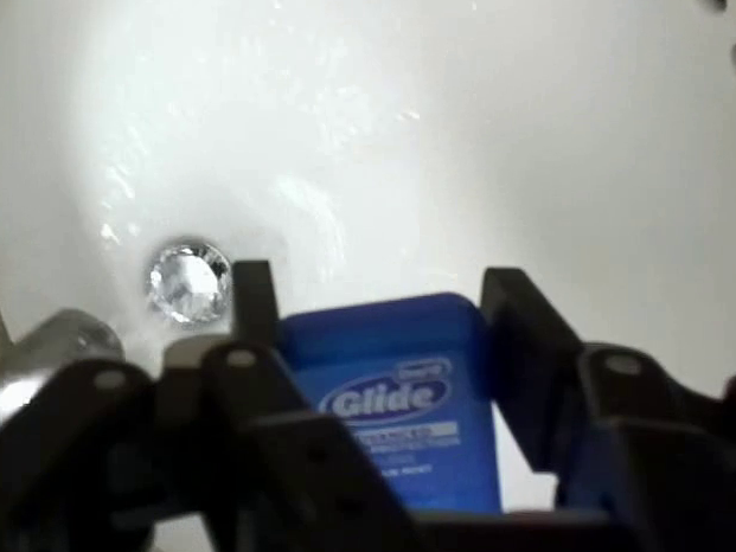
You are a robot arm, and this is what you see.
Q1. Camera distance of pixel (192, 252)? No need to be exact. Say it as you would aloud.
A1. fifteen inches

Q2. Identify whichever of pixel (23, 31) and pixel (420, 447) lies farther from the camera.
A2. pixel (23, 31)

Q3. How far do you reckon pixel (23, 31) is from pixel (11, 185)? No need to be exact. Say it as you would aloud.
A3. three inches

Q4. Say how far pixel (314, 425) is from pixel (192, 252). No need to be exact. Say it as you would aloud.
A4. twelve inches

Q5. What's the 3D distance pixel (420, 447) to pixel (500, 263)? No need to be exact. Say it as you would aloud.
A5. nine inches

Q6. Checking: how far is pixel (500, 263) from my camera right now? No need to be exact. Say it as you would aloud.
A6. fifteen inches

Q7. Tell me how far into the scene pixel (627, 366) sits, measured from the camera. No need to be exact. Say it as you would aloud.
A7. five inches

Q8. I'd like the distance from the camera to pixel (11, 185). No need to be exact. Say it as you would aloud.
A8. fifteen inches

